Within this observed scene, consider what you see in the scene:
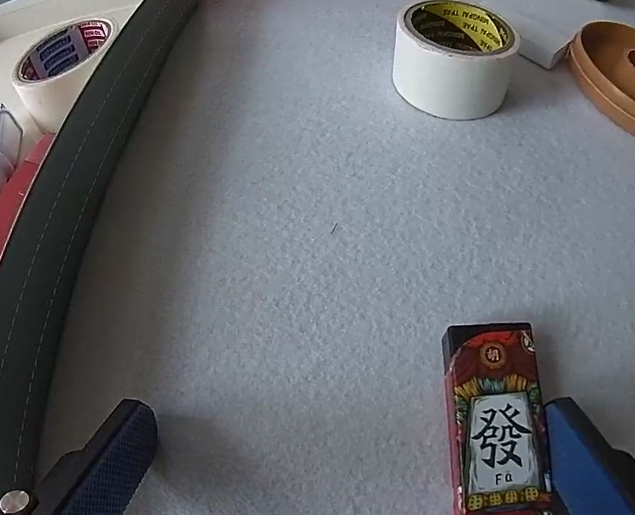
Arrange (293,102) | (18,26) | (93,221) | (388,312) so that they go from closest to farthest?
(388,312)
(93,221)
(293,102)
(18,26)

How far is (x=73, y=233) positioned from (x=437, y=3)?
0.160 metres

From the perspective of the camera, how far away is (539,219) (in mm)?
136

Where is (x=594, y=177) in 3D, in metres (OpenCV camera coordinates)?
(0.103, -0.031, 0.145)

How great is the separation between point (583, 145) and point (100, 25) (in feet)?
0.690

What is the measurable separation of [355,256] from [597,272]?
7.8 cm

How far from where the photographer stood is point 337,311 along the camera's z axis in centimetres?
12.5

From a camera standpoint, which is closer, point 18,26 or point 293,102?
point 293,102

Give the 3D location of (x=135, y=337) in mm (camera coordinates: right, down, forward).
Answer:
(-54, 23, 124)

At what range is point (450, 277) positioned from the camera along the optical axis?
128 millimetres

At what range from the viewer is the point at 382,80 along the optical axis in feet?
0.574

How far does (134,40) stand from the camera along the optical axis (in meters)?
0.159

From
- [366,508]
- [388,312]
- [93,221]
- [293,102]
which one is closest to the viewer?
[366,508]

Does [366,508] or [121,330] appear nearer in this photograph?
[366,508]

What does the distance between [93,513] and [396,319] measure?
9.1 cm

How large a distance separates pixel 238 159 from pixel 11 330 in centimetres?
9.4

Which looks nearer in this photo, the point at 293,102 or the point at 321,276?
the point at 321,276

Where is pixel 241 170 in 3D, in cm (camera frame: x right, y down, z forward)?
(-2.6, -3.0, 15.4)

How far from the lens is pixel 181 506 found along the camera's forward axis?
0.326 feet

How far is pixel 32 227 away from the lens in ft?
0.362

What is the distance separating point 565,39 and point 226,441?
217 mm

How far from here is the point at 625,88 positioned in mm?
163

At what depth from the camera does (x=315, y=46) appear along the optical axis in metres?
0.191
